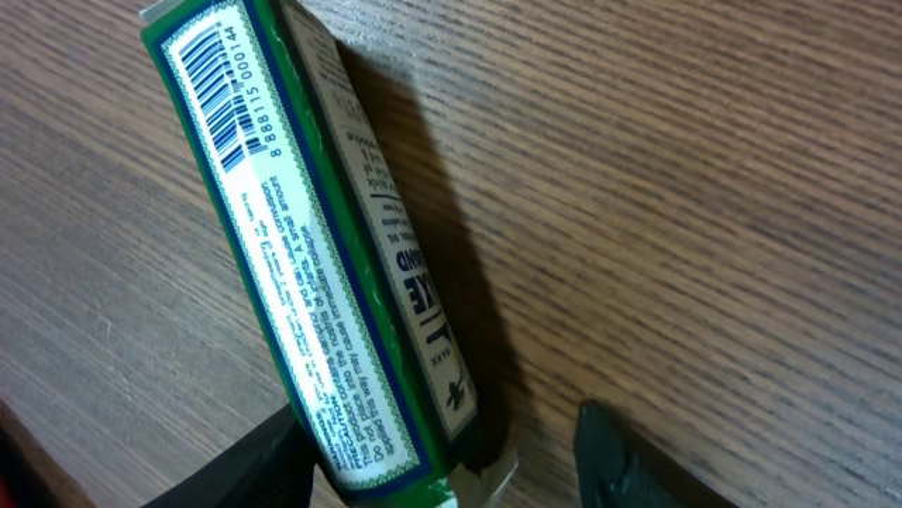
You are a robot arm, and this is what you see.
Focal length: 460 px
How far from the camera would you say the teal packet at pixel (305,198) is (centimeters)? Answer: Looks like 7.7 cm.
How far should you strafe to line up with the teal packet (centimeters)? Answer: Just about 2.4 cm to the left.
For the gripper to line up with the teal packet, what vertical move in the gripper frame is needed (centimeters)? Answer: Shift 4.8 cm up to line up.
